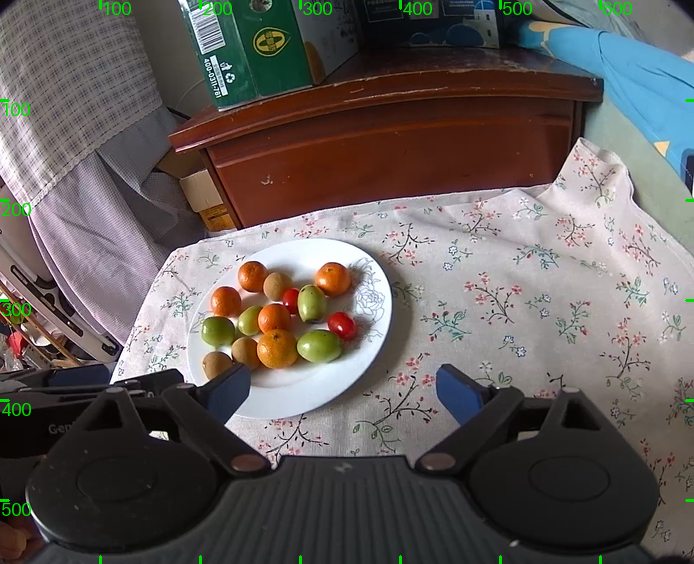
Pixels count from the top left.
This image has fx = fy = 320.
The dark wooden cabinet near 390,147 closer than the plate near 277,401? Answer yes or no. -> No.
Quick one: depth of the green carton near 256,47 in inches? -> ~9.3 inches.
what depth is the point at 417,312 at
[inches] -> ~11.2 inches.
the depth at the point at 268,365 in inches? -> ~10.3 inches.
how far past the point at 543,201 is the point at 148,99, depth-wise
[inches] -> ~5.6 inches.
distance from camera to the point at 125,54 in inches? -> ~14.6 inches.
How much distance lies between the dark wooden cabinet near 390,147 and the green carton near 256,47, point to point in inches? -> ~7.1 inches.
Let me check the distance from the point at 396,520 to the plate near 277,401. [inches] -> ~8.5 inches.
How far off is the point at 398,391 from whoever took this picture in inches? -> ~9.4 inches.
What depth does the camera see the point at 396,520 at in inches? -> ~1.7 inches.
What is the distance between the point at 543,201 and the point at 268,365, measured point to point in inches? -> ~14.0 inches.
